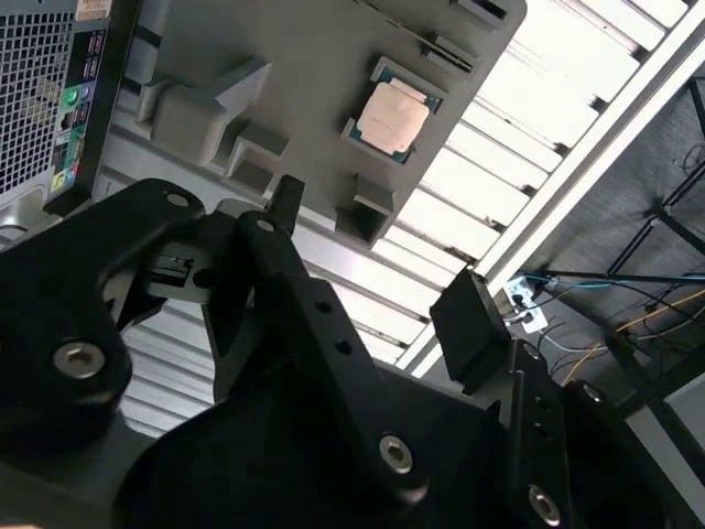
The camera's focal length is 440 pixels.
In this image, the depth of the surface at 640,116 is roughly 327 mm.
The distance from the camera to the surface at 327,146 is 344 mm.
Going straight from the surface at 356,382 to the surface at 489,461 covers 30 mm.
